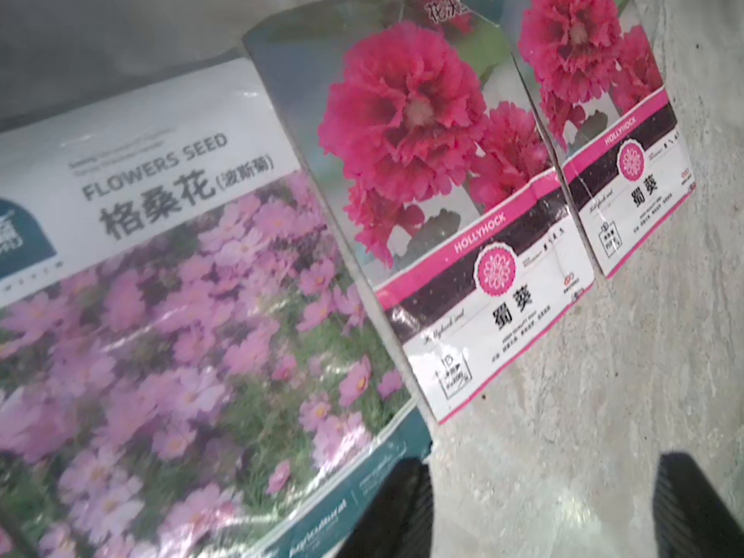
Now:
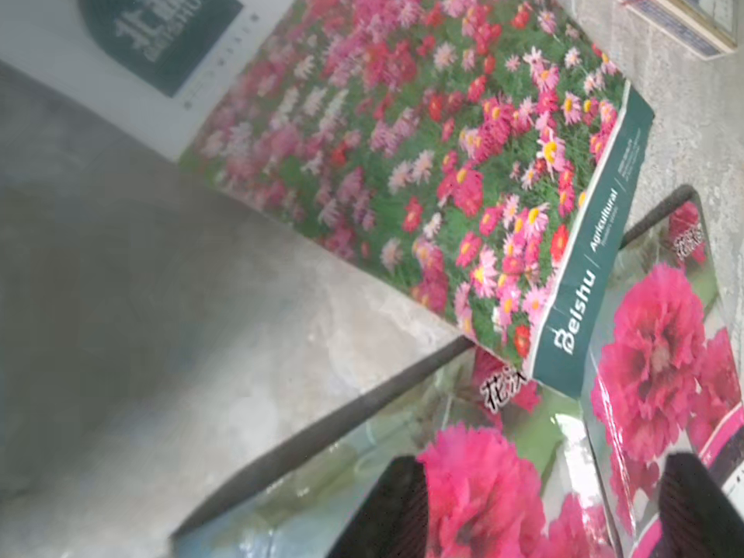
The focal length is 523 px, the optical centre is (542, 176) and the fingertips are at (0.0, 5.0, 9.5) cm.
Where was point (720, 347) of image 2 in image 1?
[636, 40]
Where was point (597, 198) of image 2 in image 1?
out of view
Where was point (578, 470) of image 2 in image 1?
[513, 88]
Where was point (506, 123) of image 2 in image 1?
out of view
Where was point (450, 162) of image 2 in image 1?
out of view
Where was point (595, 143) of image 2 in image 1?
out of view
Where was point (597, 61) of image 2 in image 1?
out of view
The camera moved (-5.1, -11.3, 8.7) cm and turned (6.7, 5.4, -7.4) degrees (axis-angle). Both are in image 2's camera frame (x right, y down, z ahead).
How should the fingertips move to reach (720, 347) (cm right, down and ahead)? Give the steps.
In image 1: (636, 40)
Lens distortion: small, but non-square pixels can throw off triangulation
Depth ≈ 25.9 cm
Right of the camera ≈ 8.8 cm
Down from the camera ≈ 7.9 cm
Offset = (right, down, depth) − fingertips = (8.8, 7.9, 25.9) − (0.0, 5.0, 9.5) = (8.8, 2.9, 16.4) cm
Between the fingers? no
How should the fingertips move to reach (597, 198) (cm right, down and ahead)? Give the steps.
In image 1: out of view, so can't triangulate
Depth ≈ 19.2 cm
Right of the camera = (x − centre x) × depth / focal length = (597 − 542) × 19.2 / 523 = 2.0 cm
Down from the camera = (y − centre y) × depth / focal length = (198 − 176) × 19.2 / 523 = 0.8 cm
Offset = (right, down, depth) − fingertips = (2.0, 0.8, 19.2) − (0.0, 5.0, 9.5) = (2.0, -4.2, 9.7) cm
Between the fingers? no
